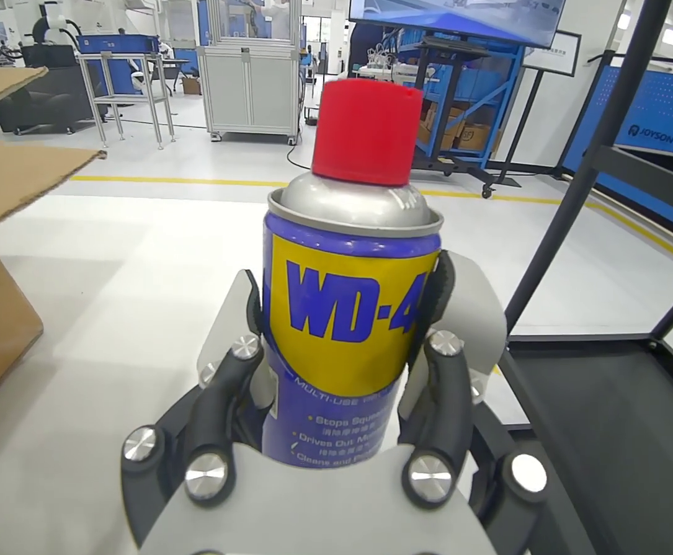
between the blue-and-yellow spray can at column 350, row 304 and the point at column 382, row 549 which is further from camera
the blue-and-yellow spray can at column 350, row 304
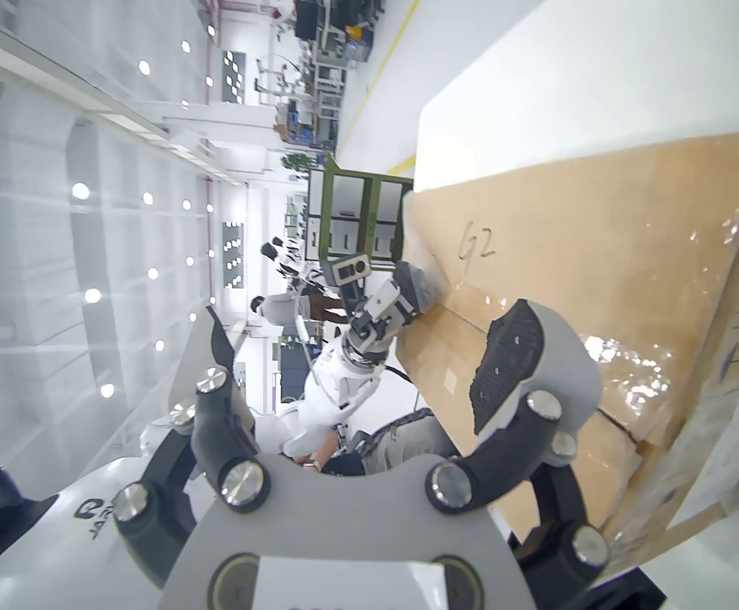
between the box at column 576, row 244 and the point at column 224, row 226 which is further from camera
the point at column 224, row 226
